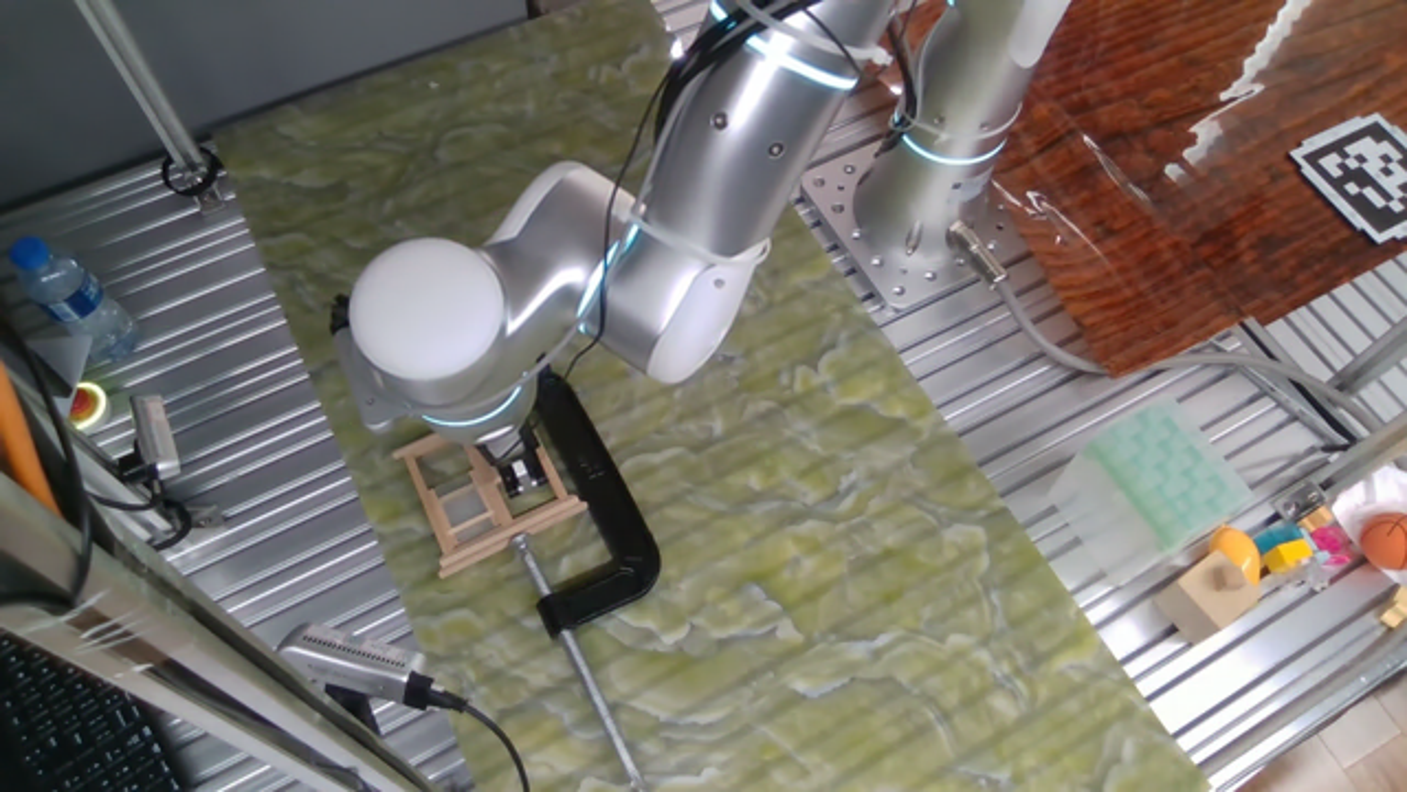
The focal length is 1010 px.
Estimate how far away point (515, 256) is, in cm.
65.4
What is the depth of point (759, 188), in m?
0.62
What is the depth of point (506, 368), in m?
0.69
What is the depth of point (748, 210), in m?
0.63
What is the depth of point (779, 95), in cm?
59.0
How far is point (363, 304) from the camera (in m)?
0.60
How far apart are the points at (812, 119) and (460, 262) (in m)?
0.23
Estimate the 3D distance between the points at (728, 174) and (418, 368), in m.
0.22
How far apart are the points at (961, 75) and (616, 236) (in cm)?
48.3
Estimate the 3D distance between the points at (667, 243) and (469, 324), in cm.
13.7
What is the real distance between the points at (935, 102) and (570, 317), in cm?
52.8
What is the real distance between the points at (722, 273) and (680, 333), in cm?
4.8
